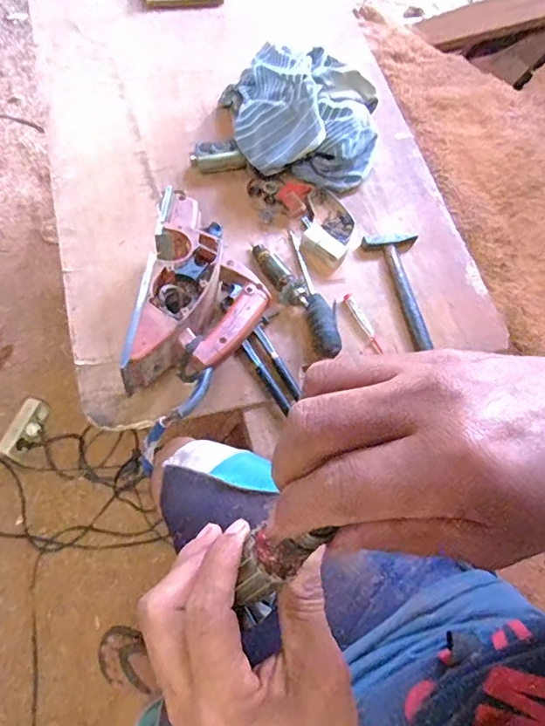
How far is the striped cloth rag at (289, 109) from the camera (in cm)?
83.2
